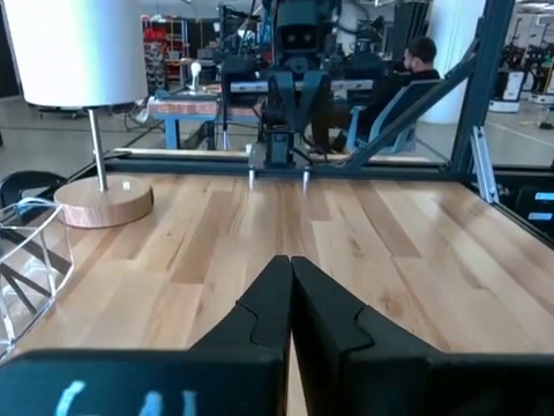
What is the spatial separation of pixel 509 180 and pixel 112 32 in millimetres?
761

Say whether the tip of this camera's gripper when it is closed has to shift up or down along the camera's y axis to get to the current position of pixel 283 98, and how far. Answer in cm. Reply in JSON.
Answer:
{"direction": "up", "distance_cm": 14.3}

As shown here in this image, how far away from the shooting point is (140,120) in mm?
4831

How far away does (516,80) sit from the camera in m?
4.754

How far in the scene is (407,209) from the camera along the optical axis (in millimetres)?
624

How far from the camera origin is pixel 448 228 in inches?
22.16

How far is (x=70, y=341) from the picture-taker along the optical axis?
31.6 cm

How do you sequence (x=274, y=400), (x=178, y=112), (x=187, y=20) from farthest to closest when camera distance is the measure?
(x=187, y=20)
(x=178, y=112)
(x=274, y=400)

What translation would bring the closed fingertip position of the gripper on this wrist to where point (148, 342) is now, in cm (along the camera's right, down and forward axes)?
(-11.8, 9.8, 21.1)

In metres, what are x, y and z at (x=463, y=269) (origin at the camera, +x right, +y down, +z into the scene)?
(0.223, 0.074, 0.456)

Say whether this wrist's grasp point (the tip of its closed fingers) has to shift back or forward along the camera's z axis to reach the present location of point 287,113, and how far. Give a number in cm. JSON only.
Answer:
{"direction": "forward", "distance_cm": 30.5}

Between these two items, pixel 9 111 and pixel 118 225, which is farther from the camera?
pixel 9 111

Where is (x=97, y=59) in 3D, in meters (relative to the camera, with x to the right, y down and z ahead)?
(-0.218, -0.180, 0.444)

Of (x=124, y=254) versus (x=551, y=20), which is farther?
(x=551, y=20)

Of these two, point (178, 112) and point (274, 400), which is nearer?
point (274, 400)

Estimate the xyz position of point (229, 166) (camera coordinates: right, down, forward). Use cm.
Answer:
(-9.8, -8.3, 75.5)

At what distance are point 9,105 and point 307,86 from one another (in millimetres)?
6565

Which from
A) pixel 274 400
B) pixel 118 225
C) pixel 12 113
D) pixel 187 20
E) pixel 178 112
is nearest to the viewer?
pixel 274 400

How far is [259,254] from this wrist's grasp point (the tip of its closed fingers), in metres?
0.364

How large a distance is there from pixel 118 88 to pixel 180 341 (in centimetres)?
32.7

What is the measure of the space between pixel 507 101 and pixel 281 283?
5.738 meters

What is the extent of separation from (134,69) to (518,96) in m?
5.513

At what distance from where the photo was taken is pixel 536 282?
436 mm

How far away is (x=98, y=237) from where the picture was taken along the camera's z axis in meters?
0.490

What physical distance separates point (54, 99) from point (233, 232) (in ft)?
0.916

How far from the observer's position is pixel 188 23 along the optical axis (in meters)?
4.074

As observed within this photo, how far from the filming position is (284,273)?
92mm
